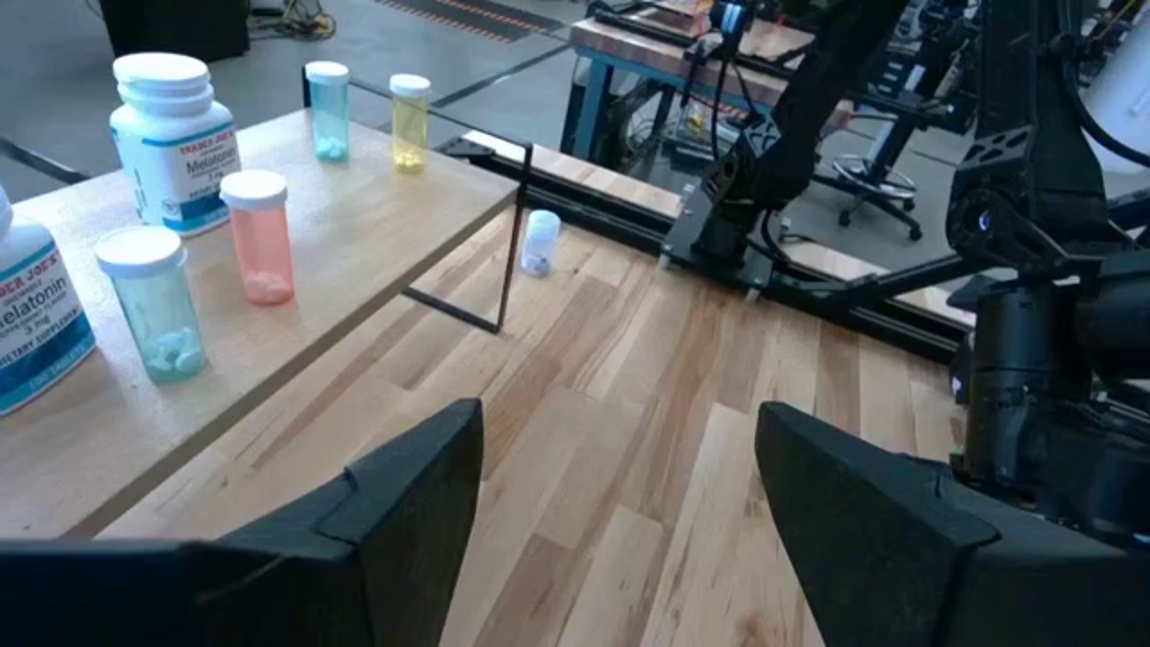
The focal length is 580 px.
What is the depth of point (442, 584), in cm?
8.3
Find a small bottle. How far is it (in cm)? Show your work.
Pixel: (141, 254)
Opposite edges: (129, 227), (194, 373)
Size in the image = √((194 − 129)² + (373 − 227)²) = 160 px
Real size ≈ 6.3 cm
Depth = focal length × real size ÷ size in the image = 580 × 6.3 ÷ 160 = 22.8 cm
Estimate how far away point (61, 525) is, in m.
0.190
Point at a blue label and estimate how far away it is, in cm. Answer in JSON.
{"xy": [42, 367], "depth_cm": 22.2}
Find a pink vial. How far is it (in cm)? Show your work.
Pixel: (254, 189)
Opposite edges: (252, 172), (262, 305)
Size in the image = √((262 − 252)² + (305 − 172)²) = 133 px
Real size ≈ 6.4 cm
Depth = focal length × real size ÷ size in the image = 580 × 6.4 ÷ 133 = 27.9 cm
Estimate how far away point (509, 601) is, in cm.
34.7
